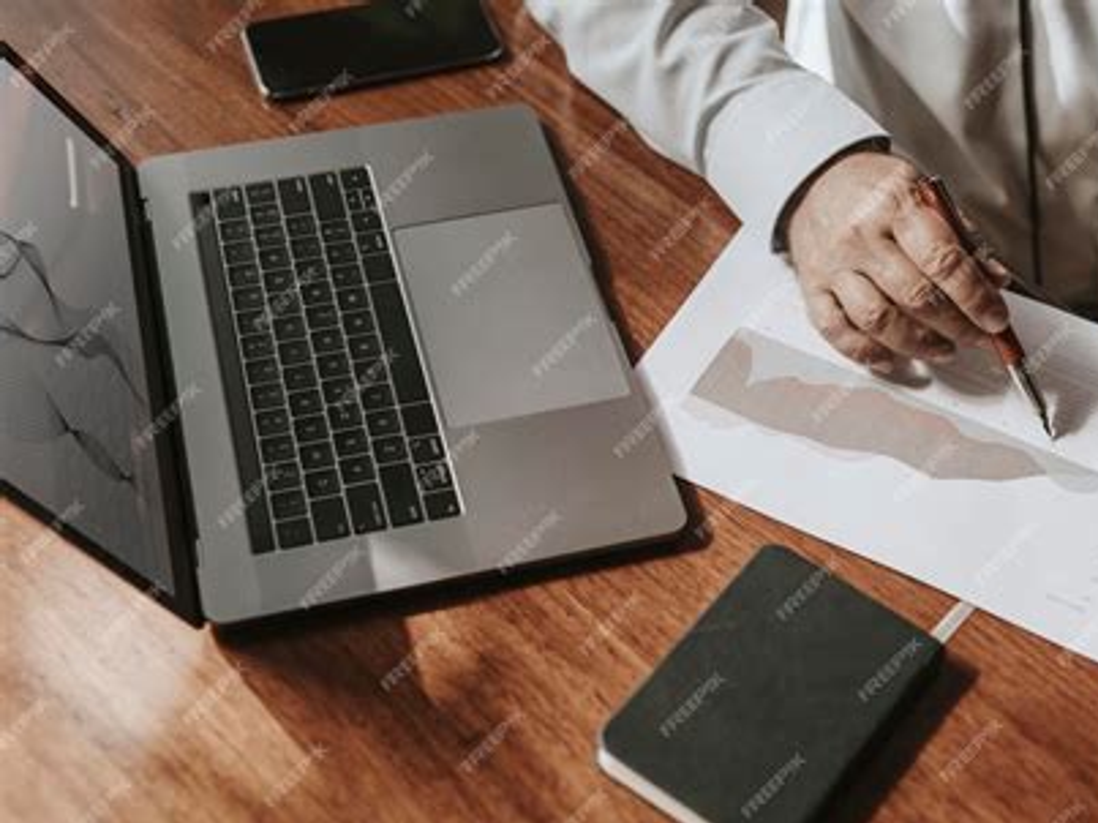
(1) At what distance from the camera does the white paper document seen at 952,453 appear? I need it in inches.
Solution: Approximately 48.6 inches.
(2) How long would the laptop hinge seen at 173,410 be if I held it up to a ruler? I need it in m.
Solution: Approximately 0.230 meters.
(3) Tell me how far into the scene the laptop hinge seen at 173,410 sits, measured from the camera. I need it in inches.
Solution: Approximately 48.6 inches.
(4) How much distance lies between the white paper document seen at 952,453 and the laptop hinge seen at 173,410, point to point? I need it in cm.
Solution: Approximately 42.0 centimeters.
